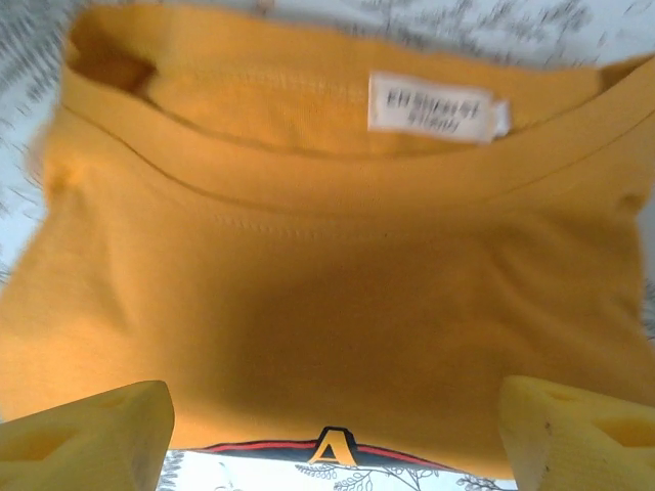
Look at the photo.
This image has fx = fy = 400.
> In gripper-forward terms, how far away is the t-shirt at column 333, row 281 from the tips?
3.9 cm.
> Work out how the tool tip must move in its own frame to touch the white sewn-in label at column 407, row 104.
Right by 2.2 cm, up by 6.0 cm and forward by 5.4 cm.
> Please state the horizontal and vertical adjustment that aligns the gripper's axis with the t-shirt.
Left by 0.0 cm and up by 0.8 cm.
